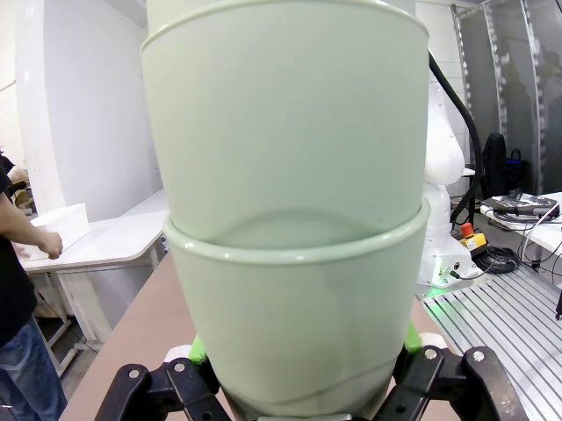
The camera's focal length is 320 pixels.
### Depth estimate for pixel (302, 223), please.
Pixel (302, 223) sits about 2.5in away.

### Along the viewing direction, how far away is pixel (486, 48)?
103.9in.

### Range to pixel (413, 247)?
Depth: 3.0in.

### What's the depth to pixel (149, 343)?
Roughly 20.1in.

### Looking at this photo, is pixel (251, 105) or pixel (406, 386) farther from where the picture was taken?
Pixel (406, 386), it's more distant.

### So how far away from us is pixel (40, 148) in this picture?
It's about 59.0in away.

